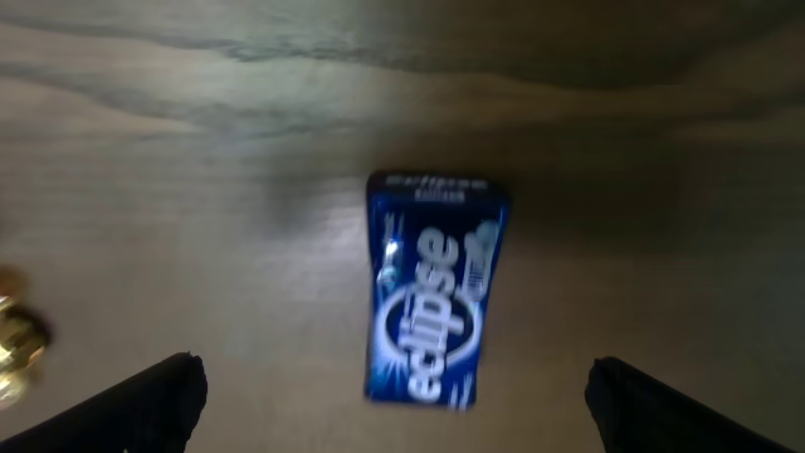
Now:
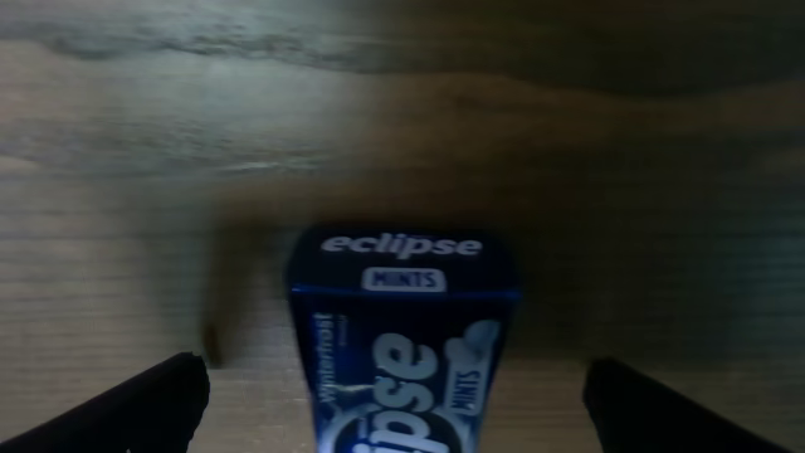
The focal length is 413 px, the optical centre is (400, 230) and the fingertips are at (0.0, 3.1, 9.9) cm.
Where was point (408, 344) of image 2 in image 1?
[441, 235]
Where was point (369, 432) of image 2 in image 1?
[411, 307]
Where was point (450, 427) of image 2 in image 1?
[466, 305]
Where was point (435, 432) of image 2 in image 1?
[455, 308]
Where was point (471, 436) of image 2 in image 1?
[480, 312]
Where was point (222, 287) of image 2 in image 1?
[316, 212]
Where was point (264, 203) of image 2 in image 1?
[345, 156]
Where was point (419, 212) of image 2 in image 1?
[446, 166]
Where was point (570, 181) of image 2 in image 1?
[545, 144]
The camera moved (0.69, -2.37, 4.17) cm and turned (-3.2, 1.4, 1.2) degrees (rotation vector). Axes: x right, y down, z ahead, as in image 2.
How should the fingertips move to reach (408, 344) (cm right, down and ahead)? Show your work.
Match in image 1: (441, 235)
Lens distortion: small
Corrected for the turn = (441, 235) rotated by (3.2, -1.4, -1.2) degrees = (431, 211)
Parallax in y = 211 − 344 = -133 px
Pixels from centre = 211 − 230 = -19 px
Depth = (focal length × move down − pixels from centre × move ahead) / parallax = (413 × (-2.37) − (-19) × 4.17) / (-133) = (-978.81 − (-79.23)) / (-133) = -899.58 / (-133) = 6.8 cm
Right of the camera = (x − centre x) × depth / focal length = (408 − 400) × 6.8 / 413 = 0.1 cm
Down from the camera = (y − centre y) × depth / focal length = (344 − 230) × 6.8 / 413 = 1.9 cm
Offset = (right, down, depth) − fingertips = (0.1, 1.9, 6.8) − (0.0, 3.1, 9.9) = (0.1, -1.2, -3.1) cm
Between the fingers? no
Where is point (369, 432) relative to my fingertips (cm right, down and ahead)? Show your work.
Match in image 1: (411, 307)
Lens distortion: small
Corrected for the turn = (411, 307) rotated by (3.2, -1.4, -1.2) degrees = (402, 283)
Parallax in y = 283 − 432 = -149 px
Pixels from centre = 283 − 230 = 53 px
Depth = (focal length × move down − pixels from centre × move ahead) / parallax = (413 × (-2.37) − 53 × 4.17) / (-149) = (-978.81 − 221.01) / (-149) = -1199.82 / (-149) = 8.1 cm
Right of the camera = (x − centre x) × depth / focal length = (369 − 400) × 8.1 / 413 = -0.6 cm
Down from the camera = (y − centre y) × depth / focal length = (432 − 230) × 8.1 / 413 = 4.0 cm
Offset = (right, down, depth) − fingertips = (-0.6, 4.0, 8.1) − (0.0, 3.1, 9.9) = (-0.6, 0.9, -1.8) cm
Between the fingers? yes
